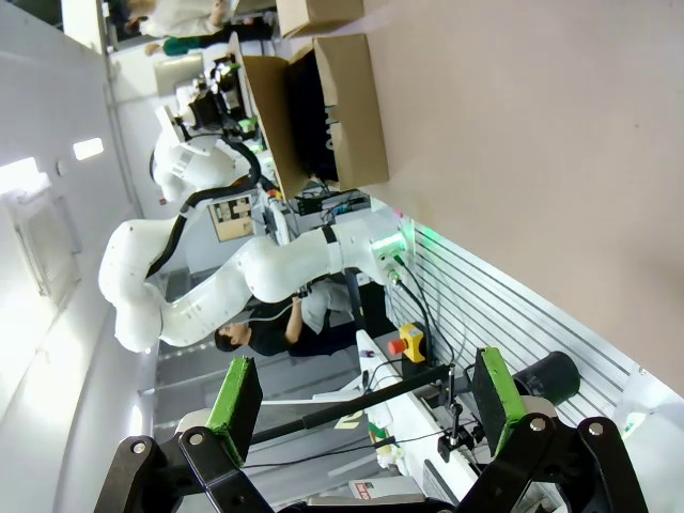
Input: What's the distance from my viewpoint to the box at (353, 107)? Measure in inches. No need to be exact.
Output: approximately 22 inches
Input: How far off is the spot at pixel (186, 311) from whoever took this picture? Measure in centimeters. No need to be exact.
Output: approximately 85 centimeters
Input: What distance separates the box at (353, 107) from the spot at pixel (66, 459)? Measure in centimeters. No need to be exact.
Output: approximately 256 centimeters
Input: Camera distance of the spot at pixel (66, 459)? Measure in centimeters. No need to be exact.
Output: approximately 176 centimeters
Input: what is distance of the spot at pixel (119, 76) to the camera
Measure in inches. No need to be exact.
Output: approximately 177 inches
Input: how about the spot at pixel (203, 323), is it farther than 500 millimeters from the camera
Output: yes
